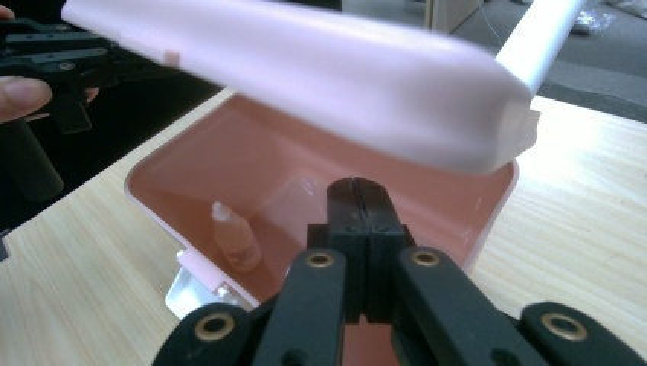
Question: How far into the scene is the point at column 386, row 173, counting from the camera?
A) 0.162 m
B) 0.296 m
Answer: B

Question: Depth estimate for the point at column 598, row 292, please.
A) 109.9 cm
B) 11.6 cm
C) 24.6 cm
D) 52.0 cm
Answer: C

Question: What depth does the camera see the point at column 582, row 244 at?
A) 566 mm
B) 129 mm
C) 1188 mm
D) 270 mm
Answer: D

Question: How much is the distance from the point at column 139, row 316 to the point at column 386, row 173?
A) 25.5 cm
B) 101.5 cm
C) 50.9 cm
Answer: A

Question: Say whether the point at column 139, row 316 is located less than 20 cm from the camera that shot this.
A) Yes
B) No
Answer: B

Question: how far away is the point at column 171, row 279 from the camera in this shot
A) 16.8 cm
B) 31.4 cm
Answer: B

